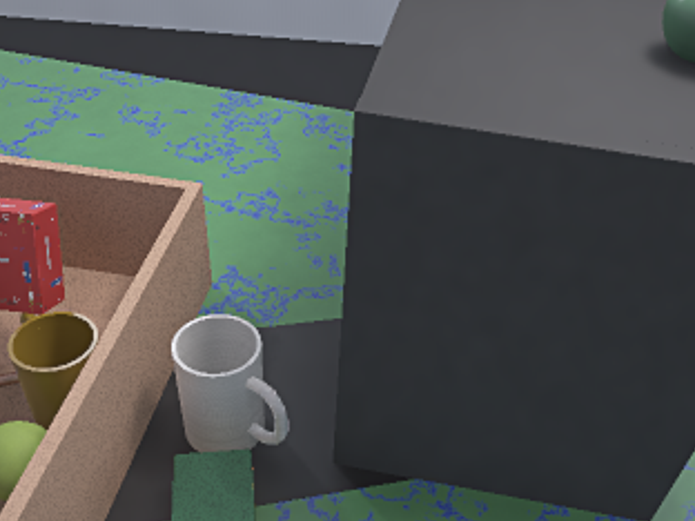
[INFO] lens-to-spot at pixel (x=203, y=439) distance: 596 millimeters
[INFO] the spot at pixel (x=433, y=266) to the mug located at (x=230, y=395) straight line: 199 millimeters
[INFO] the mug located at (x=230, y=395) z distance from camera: 562 millimeters
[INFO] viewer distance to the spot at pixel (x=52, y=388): 579 millimeters
